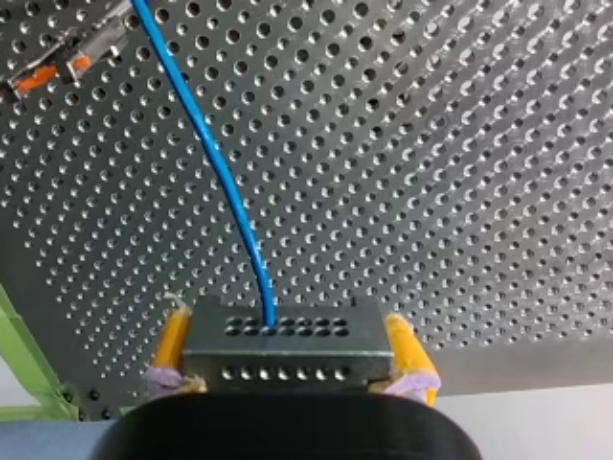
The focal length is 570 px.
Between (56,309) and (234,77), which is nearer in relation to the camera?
(234,77)

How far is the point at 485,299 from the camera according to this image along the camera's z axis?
1.564ft

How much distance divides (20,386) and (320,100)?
0.434 m

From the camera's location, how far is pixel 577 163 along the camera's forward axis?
1.341 feet

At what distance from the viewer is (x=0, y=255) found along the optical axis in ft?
1.558

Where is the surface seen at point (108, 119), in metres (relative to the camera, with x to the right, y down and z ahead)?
(-0.139, -0.077, 0.403)

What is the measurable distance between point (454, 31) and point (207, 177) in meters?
0.192

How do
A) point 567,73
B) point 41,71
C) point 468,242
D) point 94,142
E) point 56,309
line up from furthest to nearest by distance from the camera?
point 56,309
point 468,242
point 94,142
point 567,73
point 41,71

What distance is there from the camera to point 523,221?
1.419 ft

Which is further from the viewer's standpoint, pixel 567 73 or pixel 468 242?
pixel 468 242

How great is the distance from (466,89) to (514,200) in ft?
0.312

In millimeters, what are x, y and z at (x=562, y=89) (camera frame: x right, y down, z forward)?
(161, -89, 376)

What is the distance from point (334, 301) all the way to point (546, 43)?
0.810 feet

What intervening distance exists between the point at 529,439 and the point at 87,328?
0.443 meters

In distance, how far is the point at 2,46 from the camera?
1.226ft

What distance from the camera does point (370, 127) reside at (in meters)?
0.396

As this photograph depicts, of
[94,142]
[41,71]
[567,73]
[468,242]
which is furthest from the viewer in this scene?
[468,242]

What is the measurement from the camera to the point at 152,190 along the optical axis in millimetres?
431

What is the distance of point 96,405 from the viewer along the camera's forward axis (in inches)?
22.88

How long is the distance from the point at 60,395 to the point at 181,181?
0.978 feet

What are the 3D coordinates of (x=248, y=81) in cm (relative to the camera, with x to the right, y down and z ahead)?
(-3.8, -9.7, 38.0)

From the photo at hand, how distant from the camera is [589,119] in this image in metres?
0.387

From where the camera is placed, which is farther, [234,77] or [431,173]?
[431,173]
